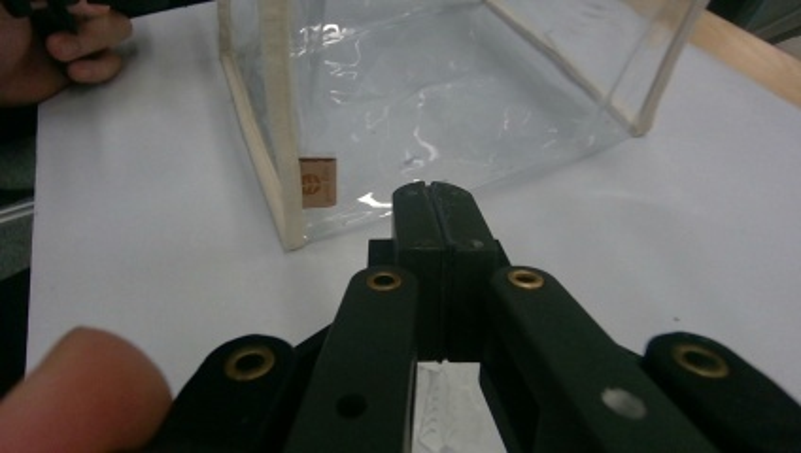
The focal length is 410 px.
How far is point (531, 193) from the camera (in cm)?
25.0
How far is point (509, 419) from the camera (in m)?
0.069
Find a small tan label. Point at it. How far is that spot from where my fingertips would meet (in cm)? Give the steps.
Where the fingertips would meet: pixel (432, 250), depth ≈ 11.2 cm
Small tan label: pixel (318, 180), depth ≈ 20.0 cm
Forward = object depth - fingertip depth = 20.0 - 11.2 = 8.8 cm
Right of the fingertips ≈ -4.8 cm
Down from the fingertips ≈ -2.9 cm
Straight-line distance = sqrt(forward^2 + right^2 + down^2) = sqrt(8.8^2 + (-4.8)^2 + (-2.9)^2) = 10.4 cm
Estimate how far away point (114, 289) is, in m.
0.215
